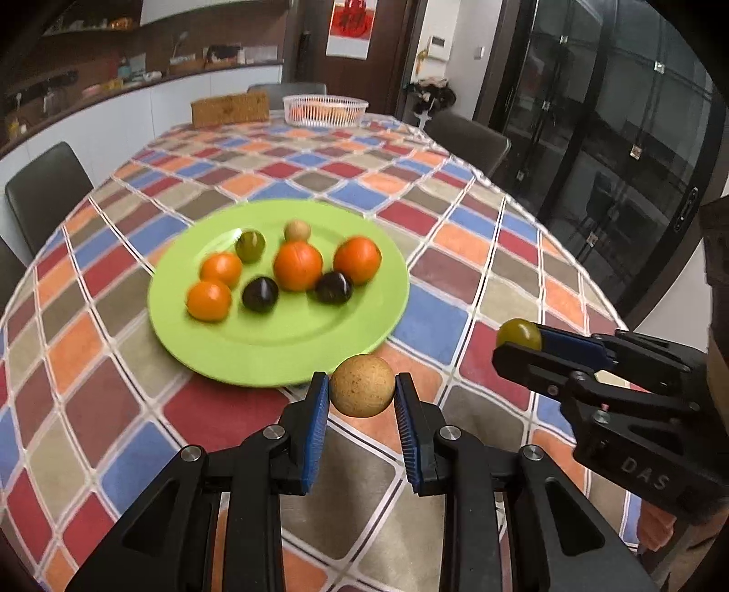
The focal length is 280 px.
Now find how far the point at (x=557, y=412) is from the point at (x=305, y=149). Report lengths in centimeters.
Approximately 57.9 centimetres.
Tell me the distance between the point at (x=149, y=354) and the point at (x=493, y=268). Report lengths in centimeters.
approx 34.6 centimetres
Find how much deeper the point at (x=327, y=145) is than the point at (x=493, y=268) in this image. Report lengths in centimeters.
Roughly 23.1 centimetres.
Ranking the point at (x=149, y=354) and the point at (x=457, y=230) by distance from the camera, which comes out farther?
I think the point at (x=457, y=230).
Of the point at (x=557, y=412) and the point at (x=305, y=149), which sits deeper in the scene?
Looks like the point at (x=305, y=149).
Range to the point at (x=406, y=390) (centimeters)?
It's 10.9 centimetres away.
